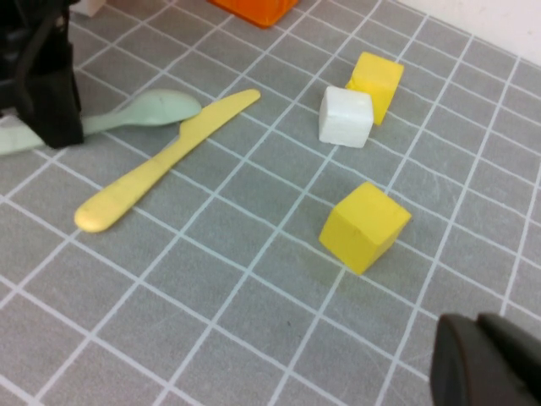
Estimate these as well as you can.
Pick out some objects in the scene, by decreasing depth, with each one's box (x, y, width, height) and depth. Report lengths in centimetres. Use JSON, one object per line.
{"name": "yellow cube", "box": [346, 52, 58, 73], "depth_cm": 38.9}
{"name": "pale green spoon", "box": [0, 90, 201, 66], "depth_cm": 37.1}
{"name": "white cube", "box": [320, 86, 54, 62], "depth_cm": 36.7}
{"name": "yellow plastic knife", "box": [74, 90, 186, 143], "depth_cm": 30.5}
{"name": "yellow cube", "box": [320, 182, 92, 92], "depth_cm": 30.0}

